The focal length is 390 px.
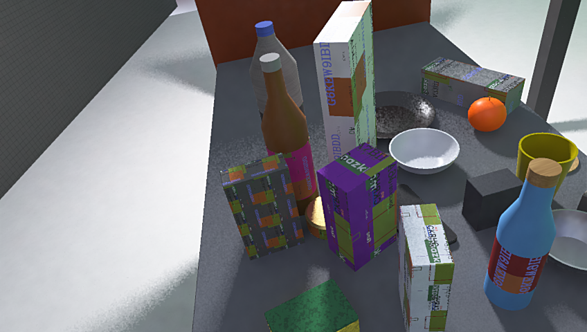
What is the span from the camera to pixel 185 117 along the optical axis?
2697 mm

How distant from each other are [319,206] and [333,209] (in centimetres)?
12.5

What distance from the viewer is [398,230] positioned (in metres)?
0.66

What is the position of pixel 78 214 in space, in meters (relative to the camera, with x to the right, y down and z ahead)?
(-1.137, 0.258, 2.070)

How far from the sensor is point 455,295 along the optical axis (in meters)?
0.56

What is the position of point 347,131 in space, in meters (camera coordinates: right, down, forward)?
(0.090, -0.058, 0.647)

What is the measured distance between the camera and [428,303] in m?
0.45

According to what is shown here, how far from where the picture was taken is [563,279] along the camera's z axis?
55.6cm

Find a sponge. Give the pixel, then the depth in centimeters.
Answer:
(315,312), 53.6 centimeters

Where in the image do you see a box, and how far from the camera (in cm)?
(469,84), 87.7 cm

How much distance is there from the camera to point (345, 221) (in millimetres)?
558

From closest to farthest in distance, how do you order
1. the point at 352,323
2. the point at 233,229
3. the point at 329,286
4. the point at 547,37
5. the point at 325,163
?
the point at 352,323, the point at 329,286, the point at 233,229, the point at 325,163, the point at 547,37

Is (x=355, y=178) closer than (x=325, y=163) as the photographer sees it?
Yes

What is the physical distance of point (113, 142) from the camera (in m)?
2.60

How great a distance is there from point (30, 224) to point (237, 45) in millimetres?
1587

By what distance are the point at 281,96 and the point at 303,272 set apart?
0.28 meters

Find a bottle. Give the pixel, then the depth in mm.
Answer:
[288,133], 620 mm

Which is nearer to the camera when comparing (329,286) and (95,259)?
(329,286)

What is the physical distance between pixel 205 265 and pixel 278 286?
0.465ft

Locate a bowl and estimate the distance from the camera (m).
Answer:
(423, 150), 0.818 m

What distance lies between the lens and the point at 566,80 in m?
2.29
